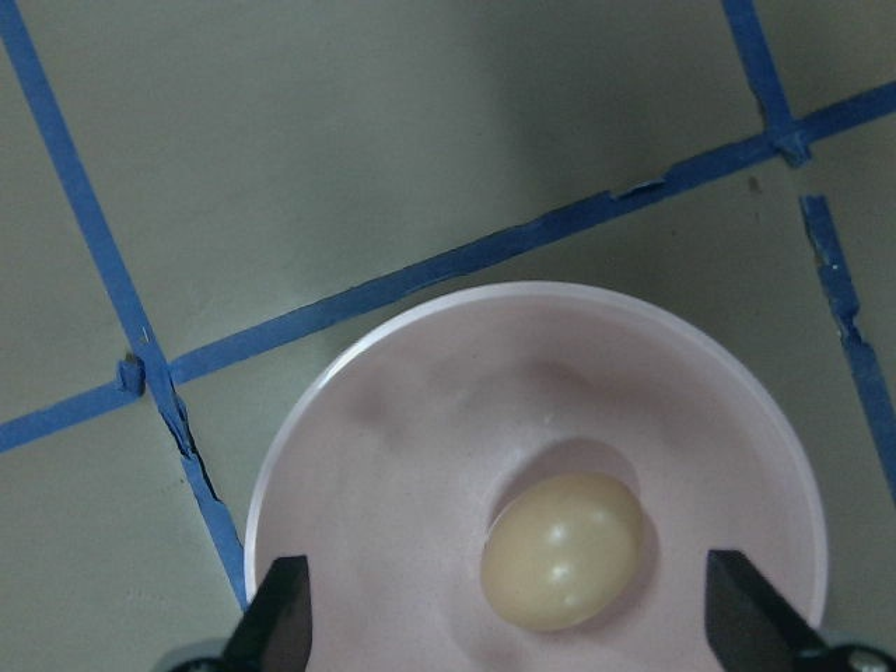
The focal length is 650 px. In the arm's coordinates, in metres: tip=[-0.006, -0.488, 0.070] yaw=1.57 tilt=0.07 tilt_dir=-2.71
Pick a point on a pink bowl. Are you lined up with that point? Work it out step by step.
Pink bowl: at (496, 388)
Where the gripper would land: (495, 495)
Offset right in the image ≈ 0.001 m
Offset up in the image ≈ 0.038 m
Image right, in the arm's axes = (cos(yaw), sin(yaw)) = (cos(1.57), sin(1.57)) = (0.001, 1.000)
Image up, in the arm's axes = (-sin(yaw), cos(yaw)) = (-1.000, 0.001)
Move = offset right × image right + offset up × image up = 0.001 × (0.001, 1.000) + 0.038 × (-1.000, 0.001) = (-0.038, 0.001) m
Goal = tip + move = (-0.006, -0.488) + (-0.038, 0.001) = (-0.044, -0.487) m
Length of the move = √((-0.038)² + 0.001²) = 0.038 m
Lined up (within 0.02 m)? 0.038 ≥ 0.02, so no
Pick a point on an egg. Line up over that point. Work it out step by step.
Egg: at (562, 552)
Where the gripper would land: (495, 495)
Offset right in the image ≈ 0.019 m
Offset up in the image ≈ -0.010 m
Image right, in the arm's axes = (cos(yaw), sin(yaw)) = (cos(1.57), sin(1.57)) = (0.001, 1.000)
Image up, in the arm's axes = (-sin(yaw), cos(yaw)) = (-1.000, 0.001)
Move = offset right × image right + offset up × image up = 0.019 × (0.001, 1.000) + (-0.010) × (-1.000, 0.001) = (0.010, 0.019) m
Goal = tip + move = (-0.006, -0.488) + (0.010, 0.019) = (0.004, -0.469) m
Length of the move = √(0.010² + 0.019²) = 0.021 m
Lined up before the move (within 0.02 m)? 0.021 ≥ 0.02, so no
